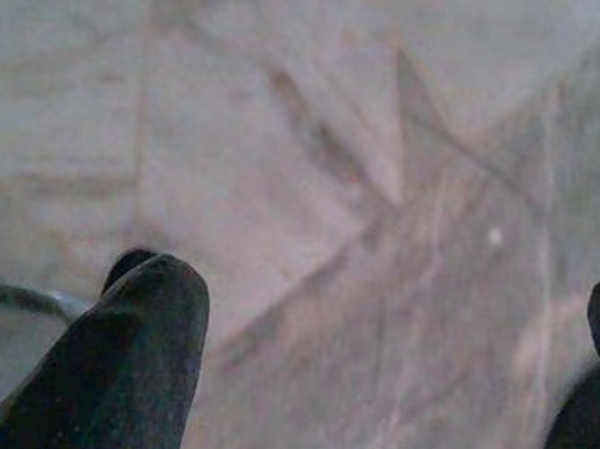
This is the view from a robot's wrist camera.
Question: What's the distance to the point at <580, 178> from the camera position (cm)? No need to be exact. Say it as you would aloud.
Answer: seventy-five centimetres

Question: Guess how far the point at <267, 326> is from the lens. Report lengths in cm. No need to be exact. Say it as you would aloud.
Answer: sixty-seven centimetres

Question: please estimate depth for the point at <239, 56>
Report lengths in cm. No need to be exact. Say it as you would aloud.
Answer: seventy centimetres

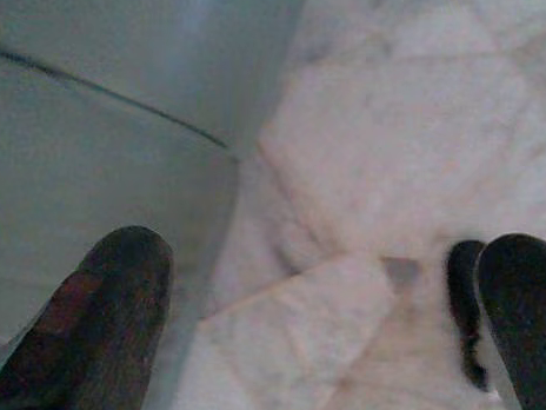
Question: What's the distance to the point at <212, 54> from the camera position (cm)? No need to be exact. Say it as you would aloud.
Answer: thirty centimetres

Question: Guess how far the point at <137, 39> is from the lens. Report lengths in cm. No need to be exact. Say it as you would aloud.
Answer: twenty-seven centimetres

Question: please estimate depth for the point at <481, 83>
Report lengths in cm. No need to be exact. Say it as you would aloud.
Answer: sixty-three centimetres

